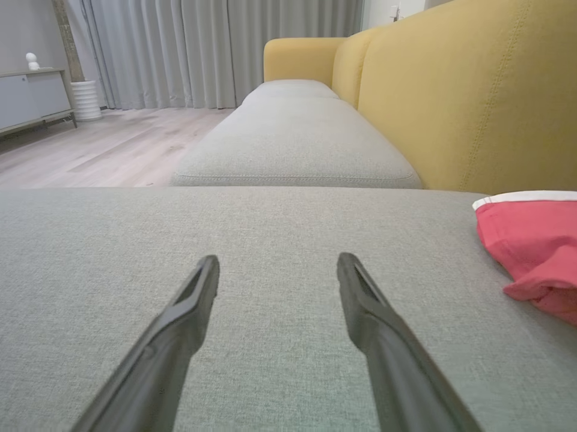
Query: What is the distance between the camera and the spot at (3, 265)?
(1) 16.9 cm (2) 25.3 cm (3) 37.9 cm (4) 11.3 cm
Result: 2
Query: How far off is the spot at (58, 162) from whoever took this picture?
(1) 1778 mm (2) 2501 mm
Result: 1
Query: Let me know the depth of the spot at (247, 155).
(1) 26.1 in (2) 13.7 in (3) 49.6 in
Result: 1
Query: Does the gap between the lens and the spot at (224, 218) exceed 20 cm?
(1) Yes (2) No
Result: 1
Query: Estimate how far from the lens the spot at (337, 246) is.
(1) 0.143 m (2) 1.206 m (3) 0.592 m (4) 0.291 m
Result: 4
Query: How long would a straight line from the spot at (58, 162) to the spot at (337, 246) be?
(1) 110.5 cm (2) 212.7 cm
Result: 2
